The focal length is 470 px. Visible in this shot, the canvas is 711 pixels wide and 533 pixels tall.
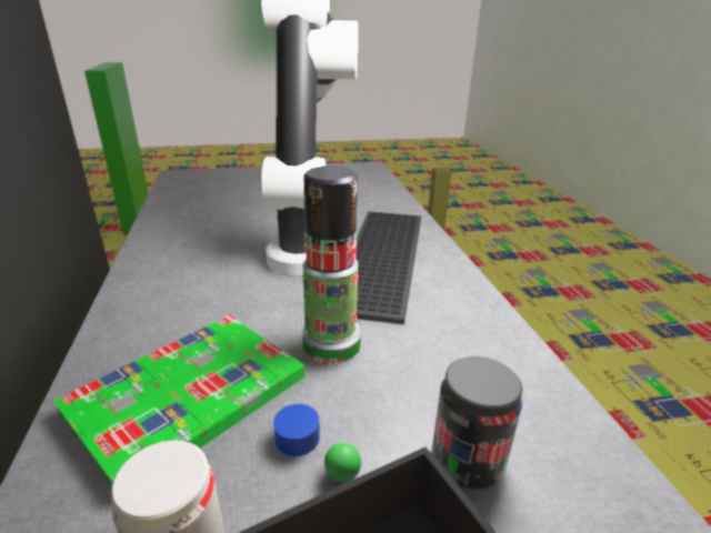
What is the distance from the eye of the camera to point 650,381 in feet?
5.75

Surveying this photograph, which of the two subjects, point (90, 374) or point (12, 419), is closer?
point (90, 374)

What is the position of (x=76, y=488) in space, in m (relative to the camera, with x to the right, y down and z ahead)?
(-0.289, 0.229, 0.484)

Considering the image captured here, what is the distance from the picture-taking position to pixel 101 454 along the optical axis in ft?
1.62

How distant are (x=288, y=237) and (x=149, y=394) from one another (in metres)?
0.38

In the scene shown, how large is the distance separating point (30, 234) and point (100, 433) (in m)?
0.72

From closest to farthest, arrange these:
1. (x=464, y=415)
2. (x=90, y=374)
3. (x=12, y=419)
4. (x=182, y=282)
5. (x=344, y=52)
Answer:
(x=464, y=415) < (x=90, y=374) < (x=344, y=52) < (x=182, y=282) < (x=12, y=419)

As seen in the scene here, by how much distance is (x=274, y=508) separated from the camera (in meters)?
0.47

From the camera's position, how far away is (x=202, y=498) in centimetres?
36.7

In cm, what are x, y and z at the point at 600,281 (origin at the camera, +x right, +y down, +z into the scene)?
(125.5, 7.7, 240.3)

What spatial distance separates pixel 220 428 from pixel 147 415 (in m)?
0.09

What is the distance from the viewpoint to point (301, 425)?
1.727 ft

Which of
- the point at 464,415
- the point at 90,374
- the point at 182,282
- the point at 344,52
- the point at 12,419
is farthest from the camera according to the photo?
the point at 12,419

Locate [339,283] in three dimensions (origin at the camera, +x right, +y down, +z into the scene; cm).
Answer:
(-2.1, 2.2, 60.1)

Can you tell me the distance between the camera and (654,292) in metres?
2.32

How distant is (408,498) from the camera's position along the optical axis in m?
0.46

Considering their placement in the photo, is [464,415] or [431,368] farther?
[431,368]

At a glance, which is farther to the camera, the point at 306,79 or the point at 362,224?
the point at 362,224

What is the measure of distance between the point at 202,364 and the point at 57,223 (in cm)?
81.5

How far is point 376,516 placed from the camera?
1.472 ft

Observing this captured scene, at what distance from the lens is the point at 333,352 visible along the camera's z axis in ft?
2.12

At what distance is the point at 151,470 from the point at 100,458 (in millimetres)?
166

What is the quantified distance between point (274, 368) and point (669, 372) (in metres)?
1.78
